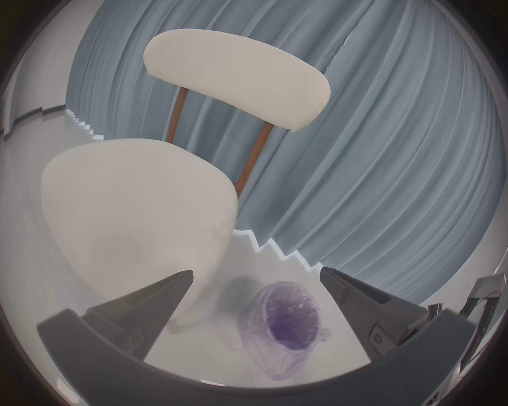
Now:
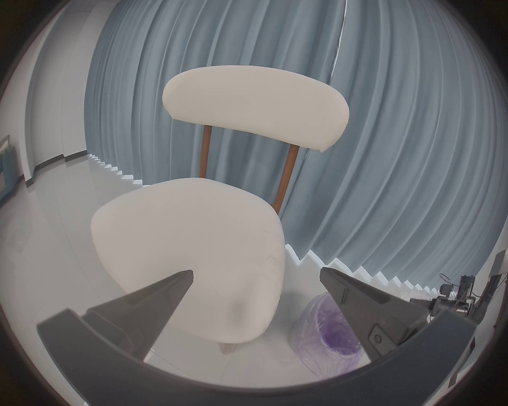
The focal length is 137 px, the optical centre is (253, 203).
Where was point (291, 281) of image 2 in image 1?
[247, 267]
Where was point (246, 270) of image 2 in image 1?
[180, 238]
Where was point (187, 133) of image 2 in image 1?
[166, 97]
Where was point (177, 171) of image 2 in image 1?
[148, 136]
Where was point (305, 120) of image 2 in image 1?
[282, 96]
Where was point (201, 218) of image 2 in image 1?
[149, 179]
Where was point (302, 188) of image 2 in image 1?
[271, 174]
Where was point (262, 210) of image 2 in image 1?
[219, 183]
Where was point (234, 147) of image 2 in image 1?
[210, 119]
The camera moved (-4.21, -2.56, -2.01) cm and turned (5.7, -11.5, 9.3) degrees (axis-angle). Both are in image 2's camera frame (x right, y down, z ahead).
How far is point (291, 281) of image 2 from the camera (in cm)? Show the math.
Match in image 1: (247, 267)
Lens distortion: too large to triangulate
Estimated depth: about 65.5 cm
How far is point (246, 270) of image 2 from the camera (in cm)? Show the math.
Match in image 1: (180, 238)
Lens distortion: too large to triangulate
Estimated depth: about 19.4 cm
